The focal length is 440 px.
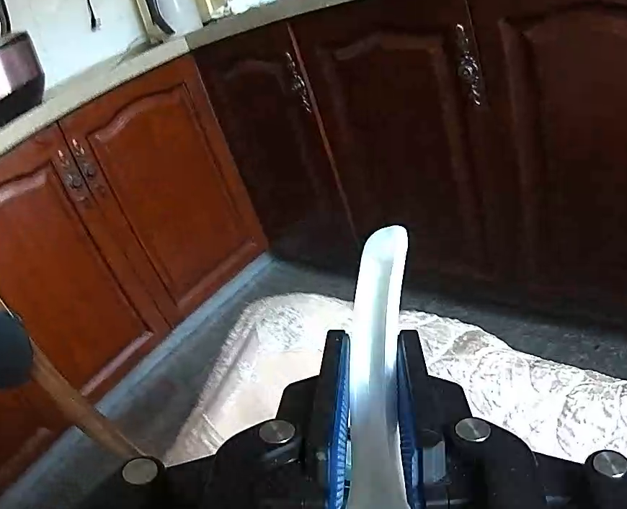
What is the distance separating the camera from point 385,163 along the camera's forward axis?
92.5 cm

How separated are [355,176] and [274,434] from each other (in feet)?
3.153

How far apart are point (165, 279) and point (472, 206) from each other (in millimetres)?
826

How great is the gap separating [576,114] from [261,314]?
578 mm

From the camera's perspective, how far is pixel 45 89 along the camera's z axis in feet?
4.178

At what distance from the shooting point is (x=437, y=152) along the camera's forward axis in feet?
2.707

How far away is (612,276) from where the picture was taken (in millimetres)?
714

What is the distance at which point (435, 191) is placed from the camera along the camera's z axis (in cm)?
88.9

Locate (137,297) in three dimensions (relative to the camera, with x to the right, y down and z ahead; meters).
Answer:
(-0.477, 0.119, 1.138)

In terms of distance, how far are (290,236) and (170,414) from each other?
2.050 feet

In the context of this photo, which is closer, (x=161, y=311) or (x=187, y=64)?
(x=187, y=64)

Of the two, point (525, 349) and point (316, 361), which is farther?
point (525, 349)

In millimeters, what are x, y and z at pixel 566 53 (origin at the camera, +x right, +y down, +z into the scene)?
(377, -305, 546)

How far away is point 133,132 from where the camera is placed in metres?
1.042

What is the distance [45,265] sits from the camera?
0.935 m

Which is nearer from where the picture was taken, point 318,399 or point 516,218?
point 318,399

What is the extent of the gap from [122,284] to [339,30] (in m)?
0.811

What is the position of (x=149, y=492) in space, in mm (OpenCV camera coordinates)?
(-29, 40, 64)

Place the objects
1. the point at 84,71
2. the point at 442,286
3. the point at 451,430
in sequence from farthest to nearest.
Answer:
1. the point at 84,71
2. the point at 442,286
3. the point at 451,430

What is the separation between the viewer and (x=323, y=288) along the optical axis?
1.296m

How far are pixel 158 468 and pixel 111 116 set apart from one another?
1.099m

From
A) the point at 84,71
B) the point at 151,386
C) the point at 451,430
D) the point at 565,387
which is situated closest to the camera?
the point at 451,430

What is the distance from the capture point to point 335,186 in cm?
107.6
